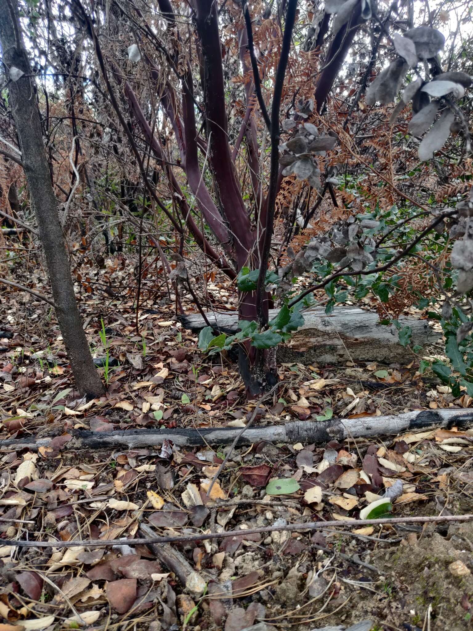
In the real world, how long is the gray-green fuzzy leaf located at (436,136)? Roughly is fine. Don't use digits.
Seven centimetres.
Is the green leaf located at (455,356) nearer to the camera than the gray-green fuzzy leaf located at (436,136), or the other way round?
The gray-green fuzzy leaf.
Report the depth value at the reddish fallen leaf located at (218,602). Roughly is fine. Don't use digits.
Seventy-three centimetres.
